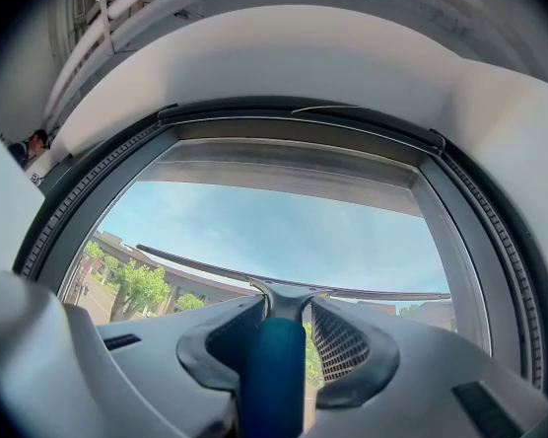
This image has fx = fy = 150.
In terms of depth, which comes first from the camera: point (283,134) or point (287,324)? point (287,324)
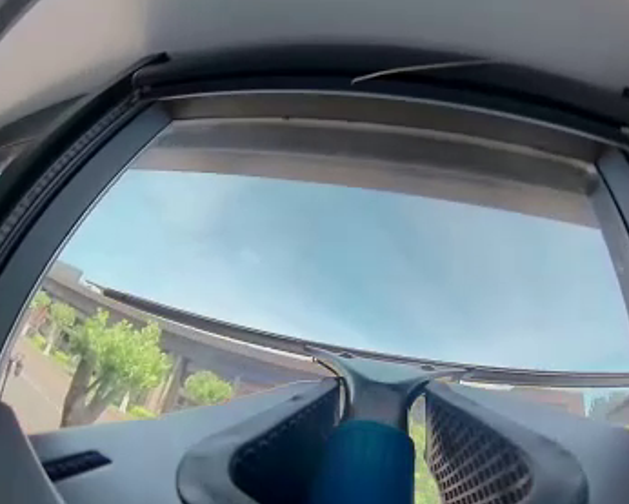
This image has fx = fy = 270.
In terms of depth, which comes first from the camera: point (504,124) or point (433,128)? point (504,124)
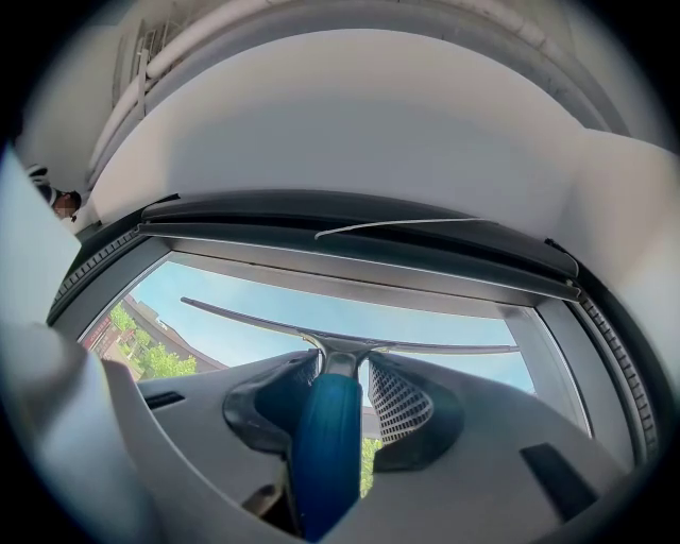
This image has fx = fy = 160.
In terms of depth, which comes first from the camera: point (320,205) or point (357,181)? point (320,205)
